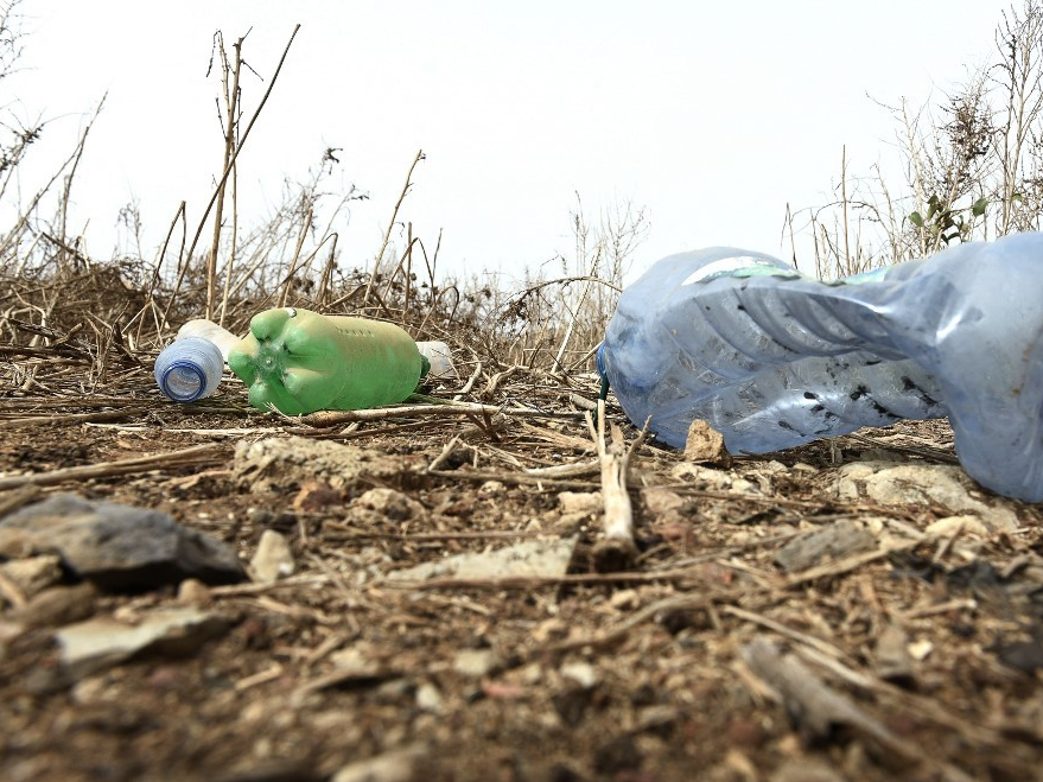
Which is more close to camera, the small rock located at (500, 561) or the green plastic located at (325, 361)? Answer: the small rock
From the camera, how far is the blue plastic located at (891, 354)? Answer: approximately 478 mm
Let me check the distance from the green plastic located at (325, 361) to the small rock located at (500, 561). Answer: approximately 310 mm
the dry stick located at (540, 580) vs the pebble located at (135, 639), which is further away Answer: the dry stick
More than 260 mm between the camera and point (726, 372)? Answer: yes
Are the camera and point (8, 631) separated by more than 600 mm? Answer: no
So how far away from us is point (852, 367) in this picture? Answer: approximately 516 mm
